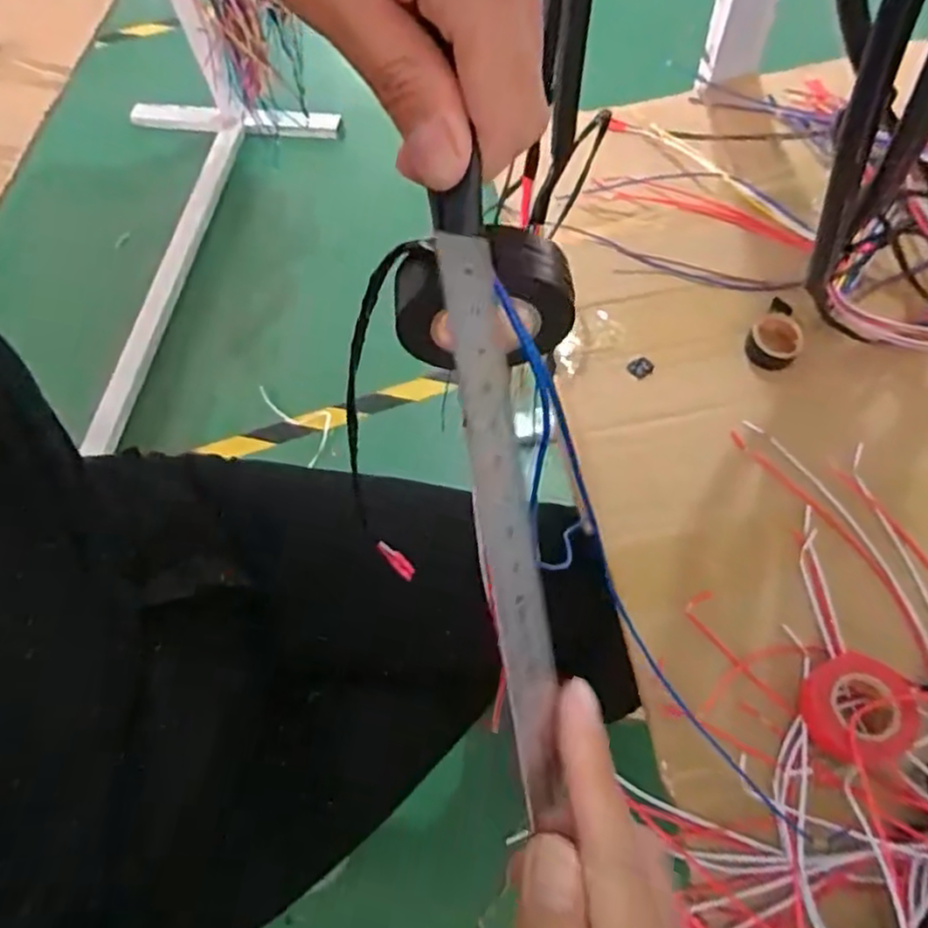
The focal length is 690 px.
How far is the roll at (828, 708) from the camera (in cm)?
40.2
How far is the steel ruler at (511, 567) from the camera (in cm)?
19.1
